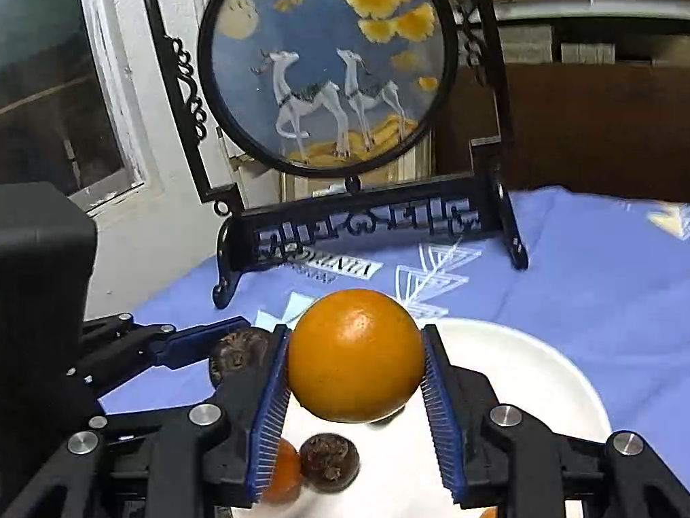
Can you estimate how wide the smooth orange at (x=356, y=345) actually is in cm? approx. 3 cm
